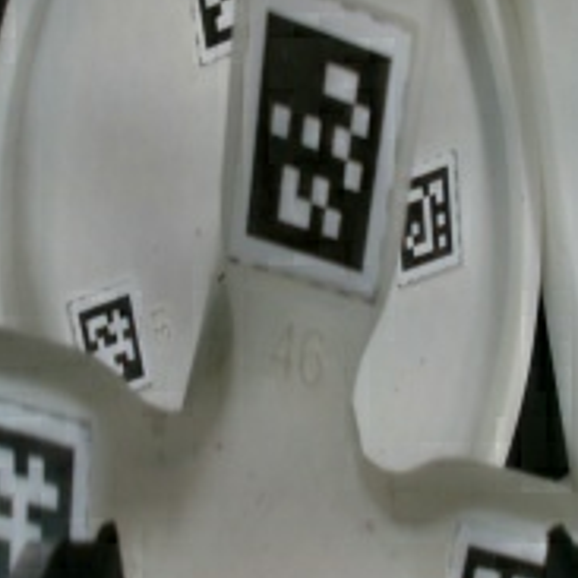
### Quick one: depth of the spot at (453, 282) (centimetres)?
I'd say 20.1 cm.

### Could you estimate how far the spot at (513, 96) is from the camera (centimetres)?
17.9 cm or so.

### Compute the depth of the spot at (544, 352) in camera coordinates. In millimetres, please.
Roughly 210 mm.

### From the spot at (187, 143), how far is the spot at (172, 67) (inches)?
Straight line: 0.6 in.

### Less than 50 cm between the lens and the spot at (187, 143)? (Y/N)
Y.

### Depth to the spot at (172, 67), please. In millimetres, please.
Depth: 184 mm.

